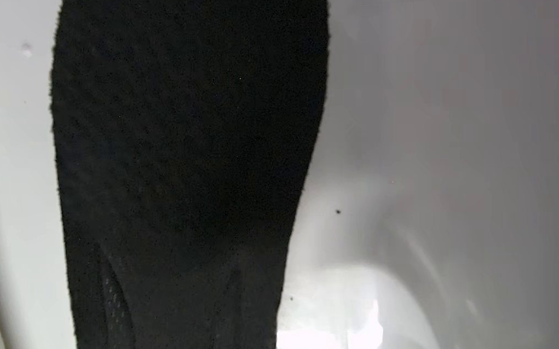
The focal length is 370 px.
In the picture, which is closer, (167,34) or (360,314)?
(167,34)

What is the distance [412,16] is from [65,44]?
9.1cm

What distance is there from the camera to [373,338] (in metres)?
0.120

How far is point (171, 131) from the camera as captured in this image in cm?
9.7

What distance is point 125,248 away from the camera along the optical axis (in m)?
0.107

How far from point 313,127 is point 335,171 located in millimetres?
14

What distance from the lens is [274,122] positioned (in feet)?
0.327

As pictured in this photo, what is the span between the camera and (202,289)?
109mm

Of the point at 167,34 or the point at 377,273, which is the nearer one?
the point at 167,34

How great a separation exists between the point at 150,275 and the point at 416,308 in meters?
0.080

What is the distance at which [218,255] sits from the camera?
10.7cm

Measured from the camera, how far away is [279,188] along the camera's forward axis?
106 millimetres

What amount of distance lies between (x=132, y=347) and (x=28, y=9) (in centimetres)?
10.5

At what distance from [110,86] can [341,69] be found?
6.2cm

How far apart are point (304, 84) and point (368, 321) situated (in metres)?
0.071

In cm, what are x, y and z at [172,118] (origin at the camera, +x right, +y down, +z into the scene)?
(-2.9, -1.4, 9.6)

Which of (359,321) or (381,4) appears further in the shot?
(359,321)

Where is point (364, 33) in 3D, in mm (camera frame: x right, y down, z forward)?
(21, -33, 97)

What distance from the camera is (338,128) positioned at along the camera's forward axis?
4.12 inches

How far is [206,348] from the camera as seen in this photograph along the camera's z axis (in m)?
0.114

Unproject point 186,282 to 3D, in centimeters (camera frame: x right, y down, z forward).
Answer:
(-2.9, 3.1, 10.9)
